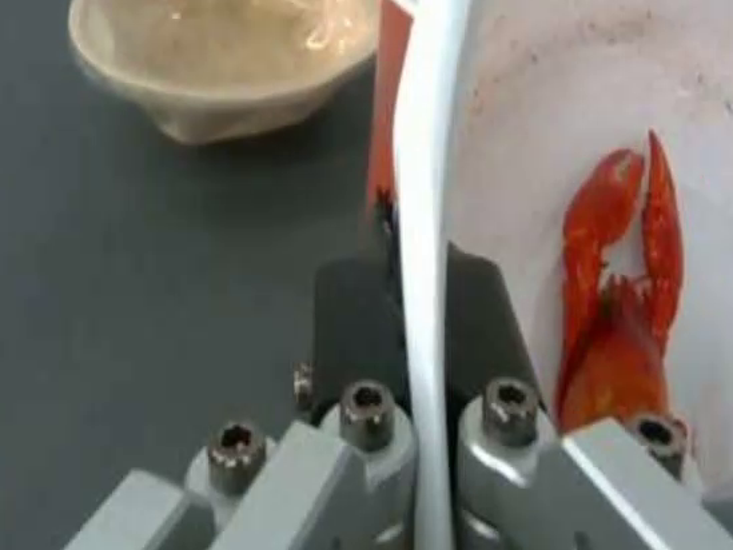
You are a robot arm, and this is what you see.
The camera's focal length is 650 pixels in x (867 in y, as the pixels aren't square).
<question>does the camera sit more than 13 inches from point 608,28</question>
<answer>no</answer>
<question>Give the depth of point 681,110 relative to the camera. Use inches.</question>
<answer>7.1 inches from the camera.</answer>
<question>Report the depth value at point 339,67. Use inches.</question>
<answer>About 16.1 inches from the camera.</answer>
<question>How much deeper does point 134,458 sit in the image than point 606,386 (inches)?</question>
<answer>My estimate is 6.5 inches.</answer>
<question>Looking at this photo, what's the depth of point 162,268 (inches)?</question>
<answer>Its depth is about 15.5 inches.</answer>
